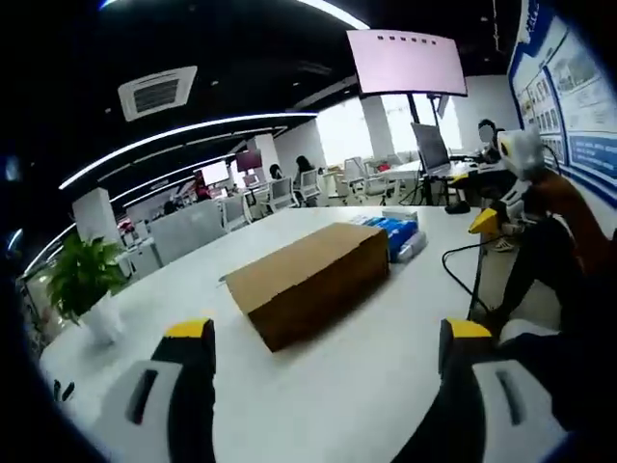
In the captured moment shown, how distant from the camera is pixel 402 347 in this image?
0.229 meters

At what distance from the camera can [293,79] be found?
9.663 feet

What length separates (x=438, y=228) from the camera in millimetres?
536

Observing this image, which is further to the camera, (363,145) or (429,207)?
(363,145)

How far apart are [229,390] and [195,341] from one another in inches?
8.95

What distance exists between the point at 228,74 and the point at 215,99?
758 mm

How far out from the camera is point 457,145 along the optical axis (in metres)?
2.859

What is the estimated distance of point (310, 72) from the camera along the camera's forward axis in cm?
285.8

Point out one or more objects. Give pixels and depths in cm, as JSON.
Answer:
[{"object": "stand", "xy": [430, 147], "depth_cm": 81.0}, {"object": "white table", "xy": [183, 289], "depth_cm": 54.4}, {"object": "closed brown cardboard shoe box", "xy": [308, 278], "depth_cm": 29.8}]

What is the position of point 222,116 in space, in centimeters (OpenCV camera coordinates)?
(-207.6, -245.0, 335.1)

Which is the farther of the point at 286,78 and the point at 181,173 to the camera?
the point at 181,173

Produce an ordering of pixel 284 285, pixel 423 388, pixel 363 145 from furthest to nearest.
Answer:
pixel 363 145 > pixel 284 285 > pixel 423 388

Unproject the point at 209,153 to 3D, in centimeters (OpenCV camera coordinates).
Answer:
(-332.7, -237.4, 504.0)

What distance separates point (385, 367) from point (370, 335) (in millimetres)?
63

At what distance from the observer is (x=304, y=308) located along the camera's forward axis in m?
0.302

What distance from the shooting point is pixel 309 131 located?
5.179 meters

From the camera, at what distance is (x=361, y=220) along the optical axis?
0.557 m

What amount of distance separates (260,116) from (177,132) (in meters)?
1.948
